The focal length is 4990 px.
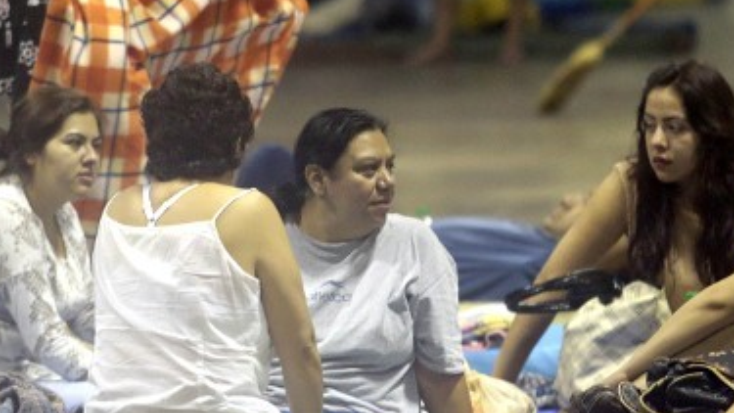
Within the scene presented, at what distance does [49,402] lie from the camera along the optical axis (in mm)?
11695

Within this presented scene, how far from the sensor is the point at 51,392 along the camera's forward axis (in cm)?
1190

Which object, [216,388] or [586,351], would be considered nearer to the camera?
[216,388]

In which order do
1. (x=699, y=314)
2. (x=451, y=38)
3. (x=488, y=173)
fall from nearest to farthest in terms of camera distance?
1. (x=699, y=314)
2. (x=488, y=173)
3. (x=451, y=38)

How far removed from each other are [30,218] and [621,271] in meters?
1.57

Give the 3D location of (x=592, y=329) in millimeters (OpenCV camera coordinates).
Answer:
(567, 311, 12587)

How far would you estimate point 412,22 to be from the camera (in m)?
30.4

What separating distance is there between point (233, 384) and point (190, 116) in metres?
0.61

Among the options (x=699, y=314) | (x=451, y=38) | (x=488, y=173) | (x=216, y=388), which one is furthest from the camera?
(x=451, y=38)

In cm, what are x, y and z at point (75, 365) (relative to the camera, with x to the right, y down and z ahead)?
(-72, 39, 1229)

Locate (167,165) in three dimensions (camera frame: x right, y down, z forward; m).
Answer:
(-0.41, -0.08, 10.23)

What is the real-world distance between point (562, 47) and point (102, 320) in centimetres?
1902

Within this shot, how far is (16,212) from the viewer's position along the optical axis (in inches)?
480

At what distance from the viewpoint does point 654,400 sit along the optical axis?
1129 centimetres

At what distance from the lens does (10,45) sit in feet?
45.3

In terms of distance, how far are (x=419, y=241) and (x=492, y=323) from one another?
330 cm

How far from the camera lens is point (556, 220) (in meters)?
16.0

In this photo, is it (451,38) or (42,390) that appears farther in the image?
(451,38)

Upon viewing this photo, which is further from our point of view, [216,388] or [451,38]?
[451,38]

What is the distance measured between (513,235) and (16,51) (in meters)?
2.92

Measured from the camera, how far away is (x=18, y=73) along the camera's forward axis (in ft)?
45.1

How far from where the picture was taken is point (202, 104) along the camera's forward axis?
1019cm

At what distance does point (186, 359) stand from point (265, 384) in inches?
14.6
